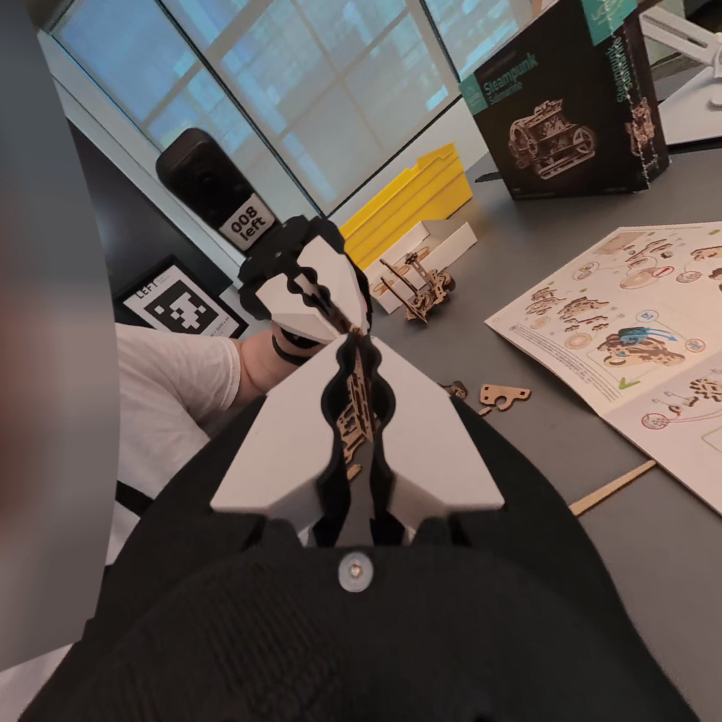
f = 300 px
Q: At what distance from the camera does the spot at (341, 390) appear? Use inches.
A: Looks like 4.2 inches.
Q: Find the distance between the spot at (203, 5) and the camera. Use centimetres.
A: Its depth is about 211.1 centimetres.
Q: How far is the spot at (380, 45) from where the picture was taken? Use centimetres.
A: 235.6 centimetres from the camera.
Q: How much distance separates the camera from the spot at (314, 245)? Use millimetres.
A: It's 214 millimetres away.
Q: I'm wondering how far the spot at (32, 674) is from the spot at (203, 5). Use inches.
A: Roughly 134.3 inches in a straight line.
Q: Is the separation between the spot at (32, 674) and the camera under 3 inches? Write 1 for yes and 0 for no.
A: 0
